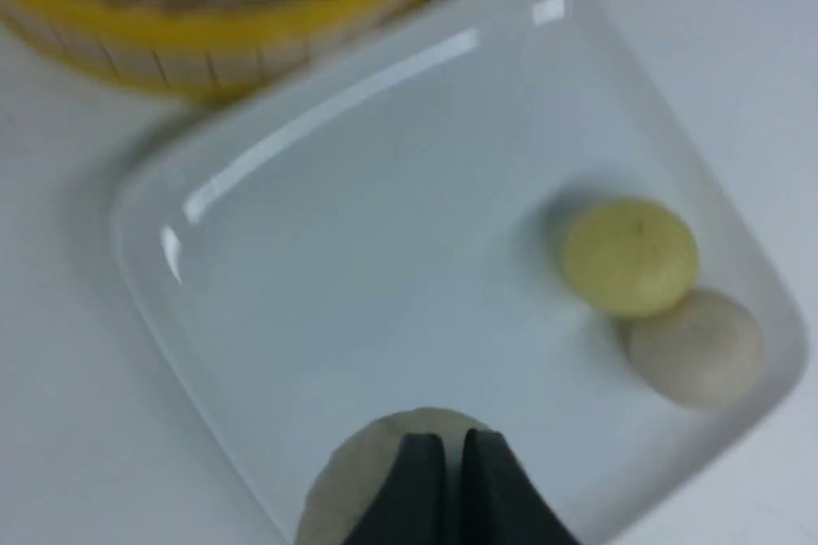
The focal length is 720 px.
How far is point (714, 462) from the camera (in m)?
0.33
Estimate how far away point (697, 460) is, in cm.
32.3
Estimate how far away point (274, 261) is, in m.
0.29
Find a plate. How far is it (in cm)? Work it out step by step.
Position in the image: (338, 229)
Edges: (220, 444), (701, 158)
Size in pixels = √((701 − 220)² + (444 − 158)²) = 560 px
Real size ≈ 25.1 cm
Distance = focal length × real size / size in pixels = 720 × 25.1 / 560 = 32.3 cm
